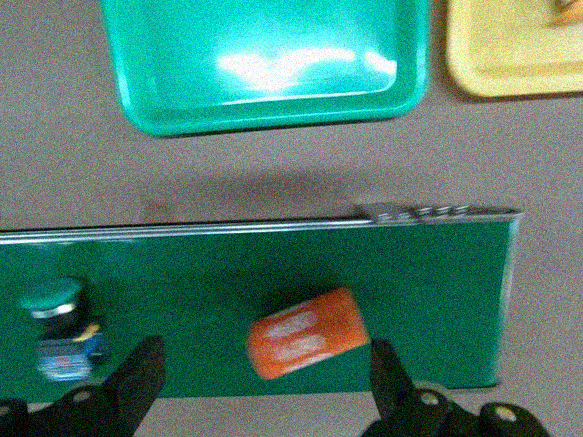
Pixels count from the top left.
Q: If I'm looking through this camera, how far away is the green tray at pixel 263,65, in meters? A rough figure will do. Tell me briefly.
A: Somewhere near 0.30 m.
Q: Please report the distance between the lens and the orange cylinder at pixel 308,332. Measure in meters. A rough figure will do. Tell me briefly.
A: It's 0.24 m away.
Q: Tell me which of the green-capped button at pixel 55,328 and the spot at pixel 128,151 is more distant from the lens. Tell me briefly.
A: The spot at pixel 128,151 sits farther back.
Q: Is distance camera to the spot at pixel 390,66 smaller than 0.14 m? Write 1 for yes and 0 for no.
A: 0
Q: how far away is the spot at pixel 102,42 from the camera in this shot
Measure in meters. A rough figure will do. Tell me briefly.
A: 0.30 m from the camera.
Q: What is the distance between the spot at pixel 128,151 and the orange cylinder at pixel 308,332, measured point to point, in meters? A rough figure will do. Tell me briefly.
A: The distance is about 0.23 m.
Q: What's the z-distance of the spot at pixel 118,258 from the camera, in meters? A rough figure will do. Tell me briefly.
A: Estimated at 0.27 m.
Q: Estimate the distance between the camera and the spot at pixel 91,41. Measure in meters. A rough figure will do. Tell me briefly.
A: 0.30 m, roughly.
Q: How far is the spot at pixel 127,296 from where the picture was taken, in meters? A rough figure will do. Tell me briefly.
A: Estimated at 0.28 m.
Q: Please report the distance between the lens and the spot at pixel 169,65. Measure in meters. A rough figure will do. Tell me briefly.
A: Estimated at 0.30 m.
